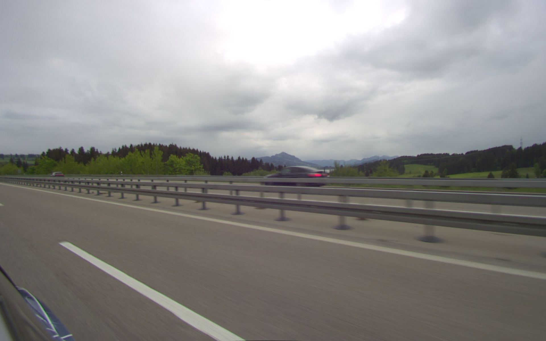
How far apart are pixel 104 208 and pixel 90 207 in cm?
90

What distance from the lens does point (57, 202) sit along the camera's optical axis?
14.9 meters

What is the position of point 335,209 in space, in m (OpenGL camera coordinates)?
(1.68, -0.96, -7.11)

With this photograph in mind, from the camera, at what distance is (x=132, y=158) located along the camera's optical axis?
202ft

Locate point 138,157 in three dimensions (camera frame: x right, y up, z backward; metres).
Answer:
(-27.47, 2.46, -59.65)

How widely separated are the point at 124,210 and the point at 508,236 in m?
11.9

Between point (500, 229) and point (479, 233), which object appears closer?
point (500, 229)

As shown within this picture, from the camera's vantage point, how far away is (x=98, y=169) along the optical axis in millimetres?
75073

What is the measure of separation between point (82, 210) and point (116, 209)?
126 centimetres

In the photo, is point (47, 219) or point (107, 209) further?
point (107, 209)

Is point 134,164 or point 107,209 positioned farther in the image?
point 134,164

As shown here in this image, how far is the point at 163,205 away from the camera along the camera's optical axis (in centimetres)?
1274

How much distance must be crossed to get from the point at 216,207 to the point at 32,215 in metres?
6.50

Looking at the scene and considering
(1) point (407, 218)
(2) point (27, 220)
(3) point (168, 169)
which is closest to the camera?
(1) point (407, 218)

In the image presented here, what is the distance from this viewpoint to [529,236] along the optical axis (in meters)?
5.72

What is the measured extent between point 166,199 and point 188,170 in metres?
40.6

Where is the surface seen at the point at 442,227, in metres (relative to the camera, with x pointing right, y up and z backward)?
(4.10, -1.33, -6.68)

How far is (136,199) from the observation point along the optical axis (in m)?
15.5

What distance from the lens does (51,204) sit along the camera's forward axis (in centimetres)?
1385

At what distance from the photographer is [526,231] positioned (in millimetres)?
4713

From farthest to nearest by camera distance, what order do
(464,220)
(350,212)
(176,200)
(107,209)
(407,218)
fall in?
(176,200), (107,209), (350,212), (407,218), (464,220)

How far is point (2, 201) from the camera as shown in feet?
51.8

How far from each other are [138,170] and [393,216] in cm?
6172
